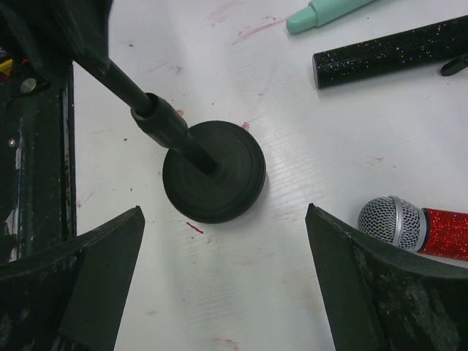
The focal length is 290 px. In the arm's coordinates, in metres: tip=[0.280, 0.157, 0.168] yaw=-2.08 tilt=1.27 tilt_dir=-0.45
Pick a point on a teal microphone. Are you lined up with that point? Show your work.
Teal microphone: at (325, 12)
Spot straight below the gripper: (261, 254)
Offset right in the picture ≈ 0.097 m
Offset up in the picture ≈ 0.288 m
Picture right, in the arm's axes = (cos(yaw), sin(yaw)) = (cos(-2.08), sin(-2.08)) = (-0.487, -0.873)
Picture up, in the arm's axes = (-sin(yaw), cos(yaw)) = (0.873, -0.487)
Move = offset right * picture right + offset up * picture up = 0.097 * (-0.487, -0.873) + 0.288 * (0.873, -0.487) = (0.204, -0.225) m
Goal = tip + move = (0.280, 0.157) + (0.204, -0.225) = (0.484, -0.068) m
Distance to move = sqrt(0.204^2 + (-0.225)^2) = 0.304 m
Lined up (within 0.02 m)? 0.304 >= 0.02, so no
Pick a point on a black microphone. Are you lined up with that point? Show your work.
Black microphone: at (395, 50)
Spot straight below the gripper: (261, 254)
Offset right in the picture ≈ 0.157 m
Offset up in the picture ≈ 0.201 m
Picture right, in the arm's axes = (cos(yaw), sin(yaw)) = (cos(-2.08), sin(-2.08)) = (-0.487, -0.873)
Picture up, in the arm's axes = (-sin(yaw), cos(yaw)) = (0.873, -0.487)
Move = offset right * picture right + offset up * picture up = 0.157 * (-0.487, -0.873) + 0.201 * (0.873, -0.487) = (0.099, -0.235) m
Goal = tip + move = (0.280, 0.157) + (0.099, -0.235) = (0.379, -0.078) m
Distance to move = sqrt(0.099^2 + (-0.235)^2) = 0.255 m
Lined up (within 0.02 m)? 0.255 >= 0.02, so no
